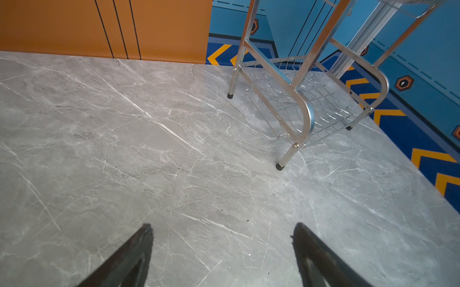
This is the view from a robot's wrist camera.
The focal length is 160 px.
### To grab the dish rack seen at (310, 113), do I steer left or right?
Right.

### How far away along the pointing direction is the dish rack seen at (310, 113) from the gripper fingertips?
Approximately 190 millimeters.

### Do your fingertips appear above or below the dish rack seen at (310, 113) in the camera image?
Below.

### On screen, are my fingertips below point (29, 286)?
No.

